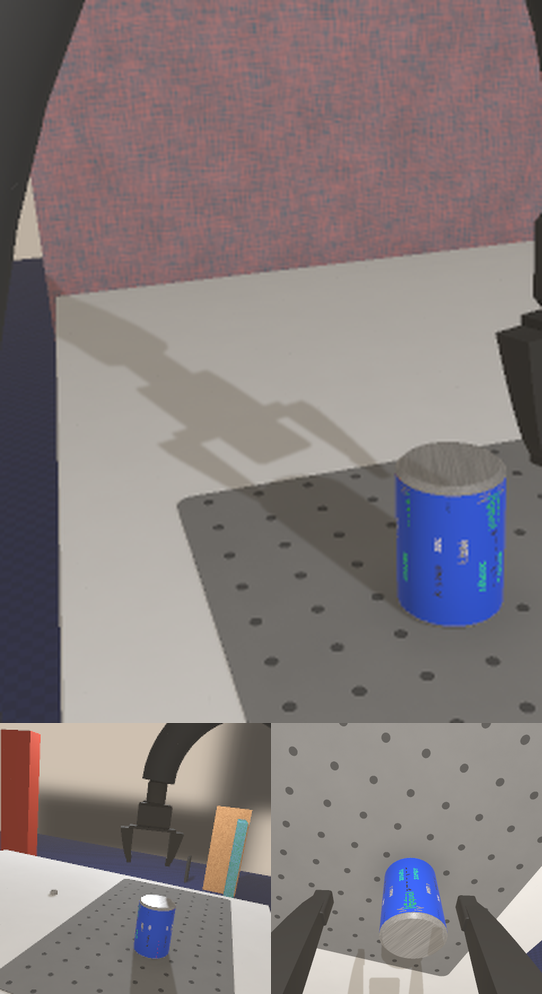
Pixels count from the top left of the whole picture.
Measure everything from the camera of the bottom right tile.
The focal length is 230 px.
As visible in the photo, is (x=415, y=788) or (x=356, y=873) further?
(x=356, y=873)

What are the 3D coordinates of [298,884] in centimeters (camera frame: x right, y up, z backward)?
(-16.5, -3.9, -34.1)

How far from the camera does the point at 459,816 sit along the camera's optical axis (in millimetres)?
288

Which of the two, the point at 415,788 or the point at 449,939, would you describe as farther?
the point at 449,939

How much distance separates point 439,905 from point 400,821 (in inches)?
4.42

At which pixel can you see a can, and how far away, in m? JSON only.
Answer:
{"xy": [411, 910], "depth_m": 0.231}

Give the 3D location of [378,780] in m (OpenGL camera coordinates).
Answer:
(-0.032, 0.089, -0.261)

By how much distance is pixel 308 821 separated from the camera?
0.938 ft

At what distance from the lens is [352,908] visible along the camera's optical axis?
1.215ft

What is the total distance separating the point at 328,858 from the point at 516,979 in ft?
0.894

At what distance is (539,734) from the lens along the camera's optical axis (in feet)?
0.793

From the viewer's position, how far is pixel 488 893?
1.172 ft

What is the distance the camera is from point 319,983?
1.624ft

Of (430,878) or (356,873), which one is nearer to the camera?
(430,878)

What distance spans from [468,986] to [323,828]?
1.483 ft

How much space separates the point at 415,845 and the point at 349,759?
5.22 inches

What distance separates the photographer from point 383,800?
0.274m

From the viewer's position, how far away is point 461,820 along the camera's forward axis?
29.0 cm
